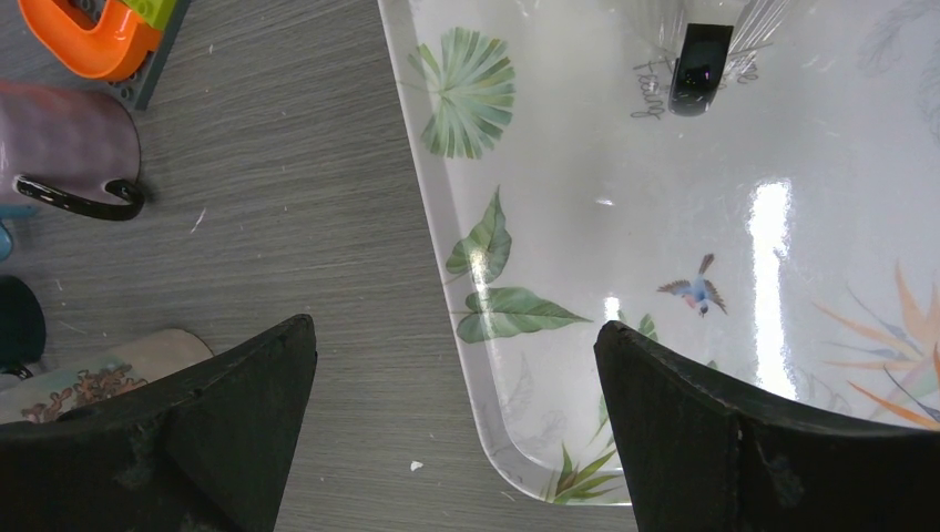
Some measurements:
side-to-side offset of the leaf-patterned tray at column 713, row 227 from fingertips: Right 12.5 centimeters.
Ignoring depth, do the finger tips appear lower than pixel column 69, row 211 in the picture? Yes.
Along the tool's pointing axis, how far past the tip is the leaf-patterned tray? 8.4 centimeters.
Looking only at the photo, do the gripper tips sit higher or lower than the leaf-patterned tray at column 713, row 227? Lower.
